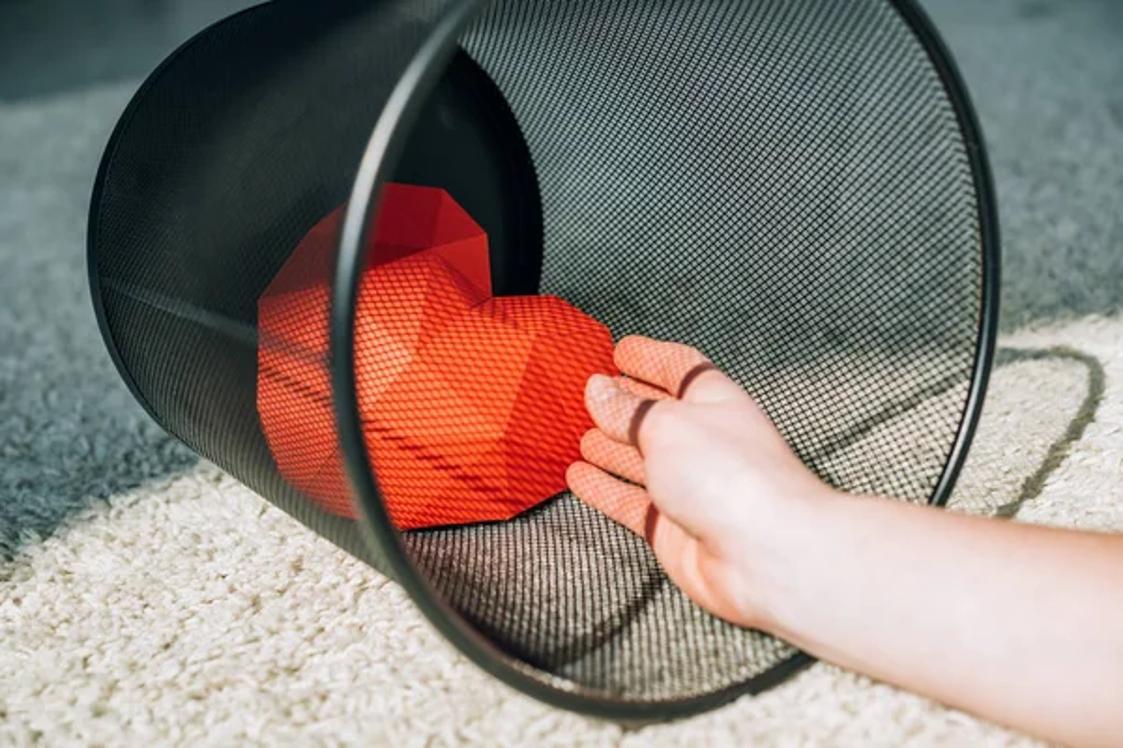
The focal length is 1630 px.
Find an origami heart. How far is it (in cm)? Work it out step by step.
Location: (427, 373)
Edge pixels: (266, 290), (577, 447)
Apparent span = √((577 − 266)² + (447 − 290)²) = 348 px
Real span ≈ 15.5 cm
Depth = focal length × real span / apparent span = 1630 × 15.5 / 348 = 72.6 cm
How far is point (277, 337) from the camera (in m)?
0.64
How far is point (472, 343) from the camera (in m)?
0.74
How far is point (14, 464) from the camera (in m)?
0.83
